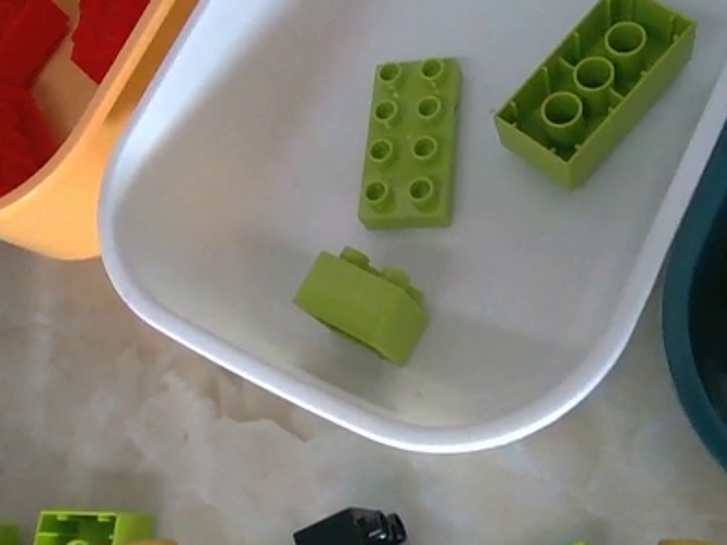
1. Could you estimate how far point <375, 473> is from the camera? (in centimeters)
23.7 cm.
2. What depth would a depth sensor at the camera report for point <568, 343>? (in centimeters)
22.7 cm.
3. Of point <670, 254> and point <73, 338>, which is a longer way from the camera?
Point <73, 338>.
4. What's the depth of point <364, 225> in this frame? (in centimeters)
26.3 cm.
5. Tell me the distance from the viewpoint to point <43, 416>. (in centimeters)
28.7 cm.
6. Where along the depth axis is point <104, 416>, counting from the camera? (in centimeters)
27.8 cm.
